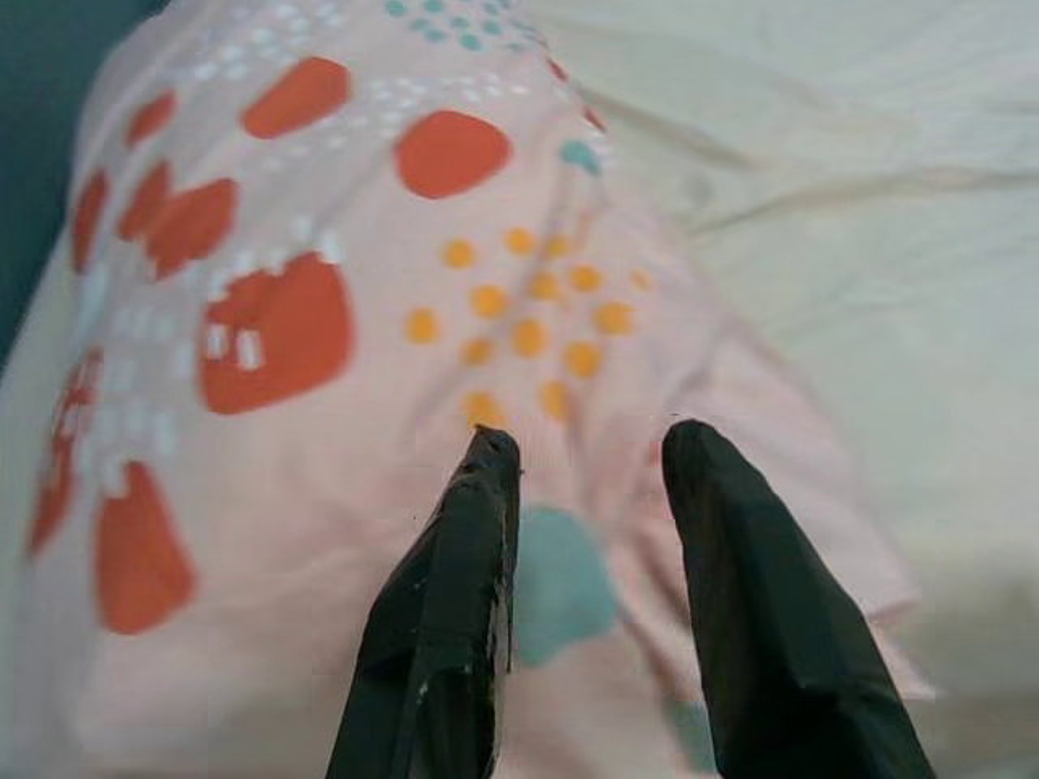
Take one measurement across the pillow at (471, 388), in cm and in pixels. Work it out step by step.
Real size ~ 31.3 cm
Edge pixels: (65, 387), (802, 390)
Apparent size = sqrt((802 - 65)**2 + (390 - 387)**2) = 737 px
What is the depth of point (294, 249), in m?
0.27
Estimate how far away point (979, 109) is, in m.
0.51
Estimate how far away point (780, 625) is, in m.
0.07
